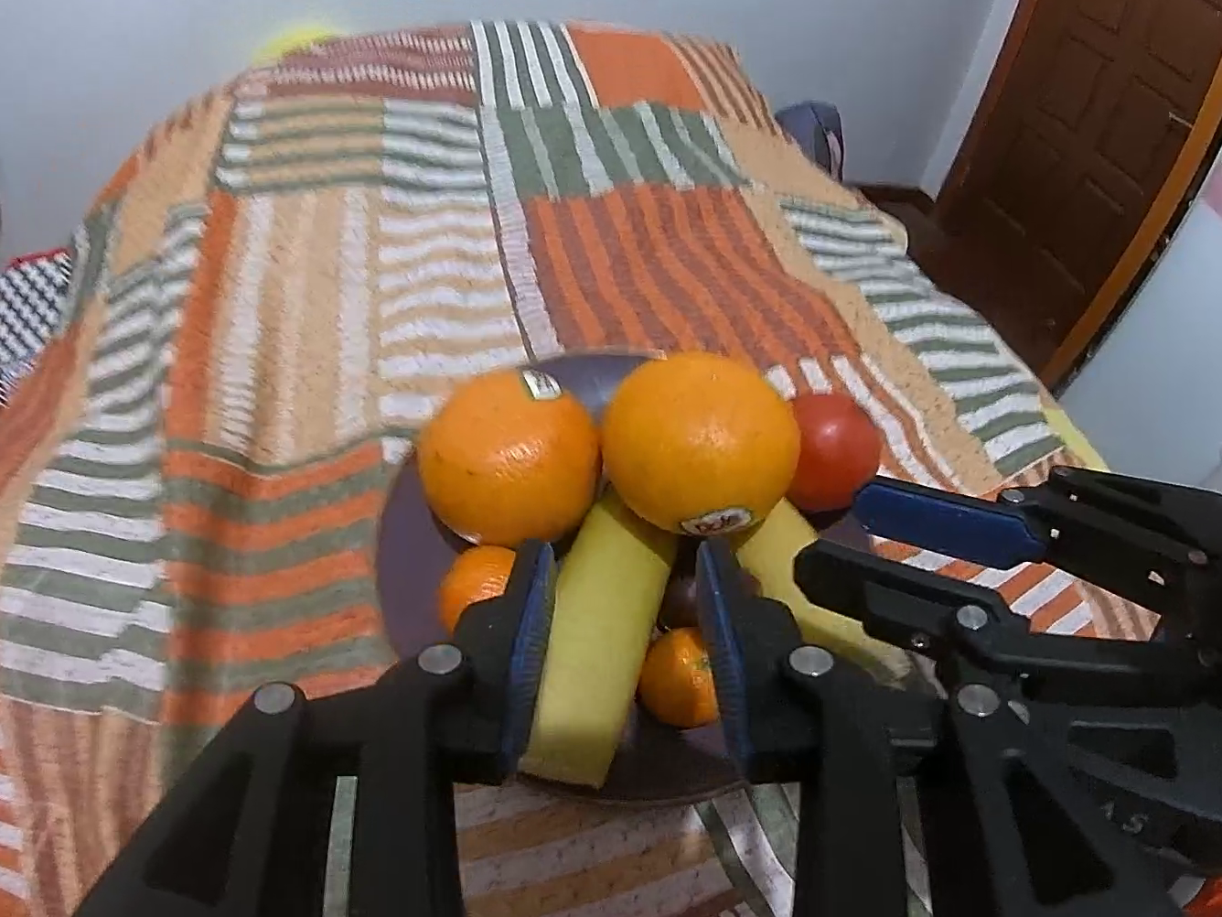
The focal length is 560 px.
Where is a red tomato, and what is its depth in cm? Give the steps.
Pixel: (843, 446)
Edge pixels: (834, 509), (839, 394)
Size in the image = √((839 − 834)² + (509 − 394)²) = 115 px
Physical size ≈ 4.4 cm
Distance from the camera = focal length × physical size ÷ size in the image = 560 × 4.4 ÷ 115 = 21.4 cm
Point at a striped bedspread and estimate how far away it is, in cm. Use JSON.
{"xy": [482, 140], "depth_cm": 38.3}
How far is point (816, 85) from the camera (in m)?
1.40
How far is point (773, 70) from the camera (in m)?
1.31
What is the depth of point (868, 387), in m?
0.29
